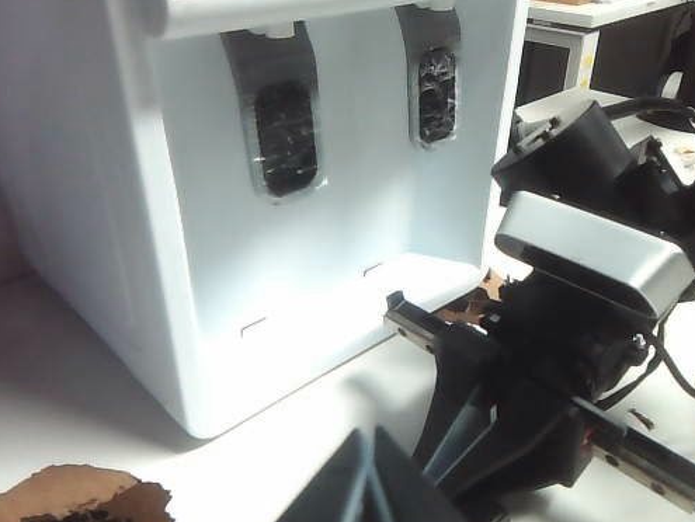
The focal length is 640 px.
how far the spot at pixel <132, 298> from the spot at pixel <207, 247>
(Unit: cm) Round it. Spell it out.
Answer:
five centimetres
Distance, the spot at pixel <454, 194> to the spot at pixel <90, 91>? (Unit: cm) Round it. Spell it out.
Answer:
twenty-five centimetres
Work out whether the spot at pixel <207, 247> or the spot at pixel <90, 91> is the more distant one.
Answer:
the spot at pixel <207, 247>
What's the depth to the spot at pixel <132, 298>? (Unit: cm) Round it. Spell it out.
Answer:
thirty-four centimetres
